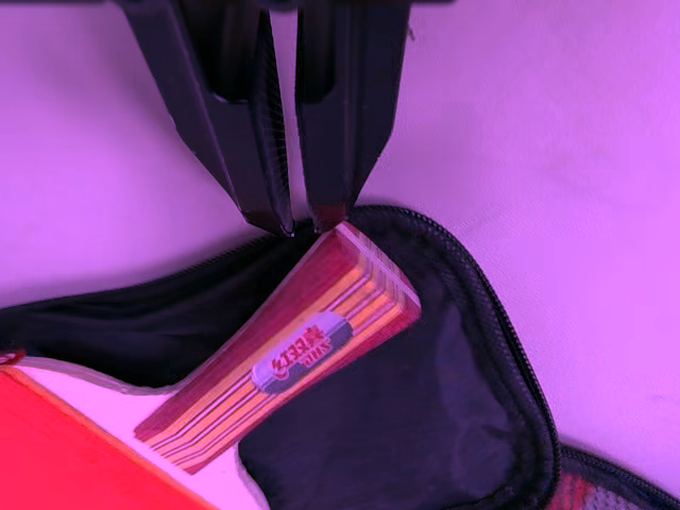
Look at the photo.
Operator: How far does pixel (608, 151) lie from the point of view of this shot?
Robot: It's 4.2 in away.
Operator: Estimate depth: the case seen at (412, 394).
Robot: About 5.1 in.
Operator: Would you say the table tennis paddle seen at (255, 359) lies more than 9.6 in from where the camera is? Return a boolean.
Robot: False
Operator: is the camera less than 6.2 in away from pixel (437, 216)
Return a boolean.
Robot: True
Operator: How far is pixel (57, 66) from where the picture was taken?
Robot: Depth: 4.1 in.
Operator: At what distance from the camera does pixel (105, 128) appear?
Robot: The depth is 4.3 in.
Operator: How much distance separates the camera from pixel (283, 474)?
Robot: The camera is 5.7 in from pixel (283, 474).
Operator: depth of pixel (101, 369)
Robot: That's 5.1 in.
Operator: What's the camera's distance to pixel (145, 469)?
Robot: I'd estimate 5.2 in.
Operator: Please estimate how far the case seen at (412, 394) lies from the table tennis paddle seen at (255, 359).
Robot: Around 2.1 in.
